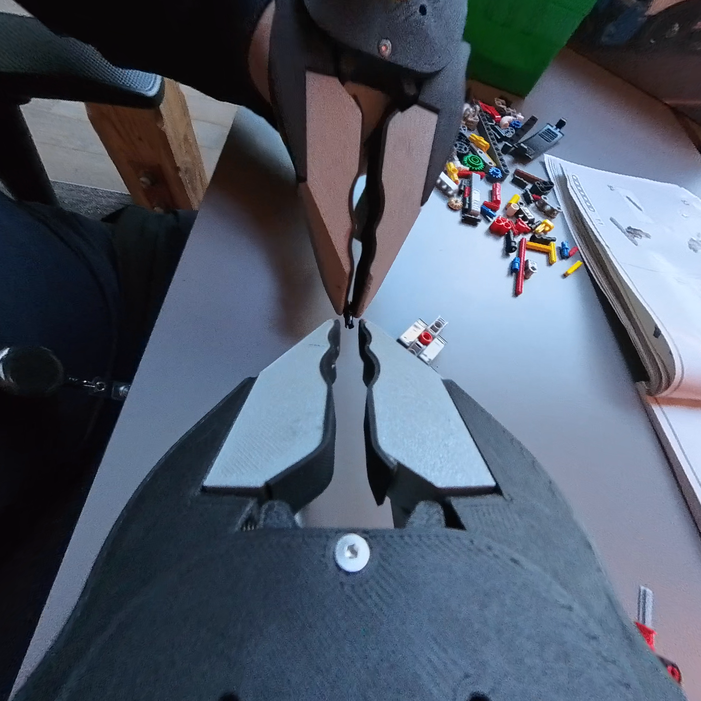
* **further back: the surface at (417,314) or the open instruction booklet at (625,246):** open instruction booklet at (625,246)
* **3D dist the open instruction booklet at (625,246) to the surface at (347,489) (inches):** 13
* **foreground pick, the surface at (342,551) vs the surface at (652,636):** surface at (342,551)
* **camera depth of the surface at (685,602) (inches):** 6
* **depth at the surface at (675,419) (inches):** 8
